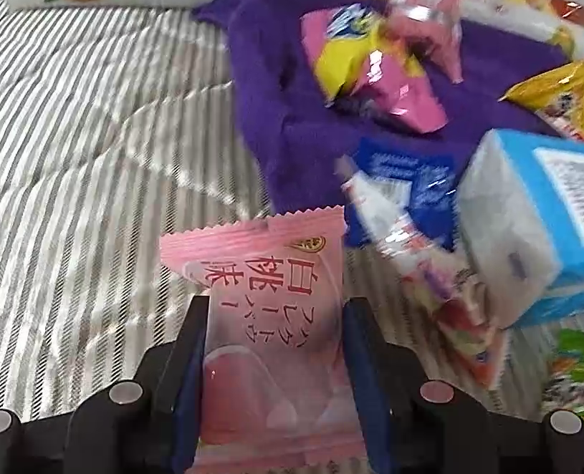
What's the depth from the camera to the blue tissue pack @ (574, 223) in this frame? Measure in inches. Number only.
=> 6.9
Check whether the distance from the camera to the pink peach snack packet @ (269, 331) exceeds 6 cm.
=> Yes.
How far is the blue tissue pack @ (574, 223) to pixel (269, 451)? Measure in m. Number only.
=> 0.165
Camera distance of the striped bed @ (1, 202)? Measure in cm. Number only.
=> 19.3
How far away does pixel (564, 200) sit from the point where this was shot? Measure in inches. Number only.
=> 7.2
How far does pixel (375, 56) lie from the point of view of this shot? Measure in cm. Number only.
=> 24.2
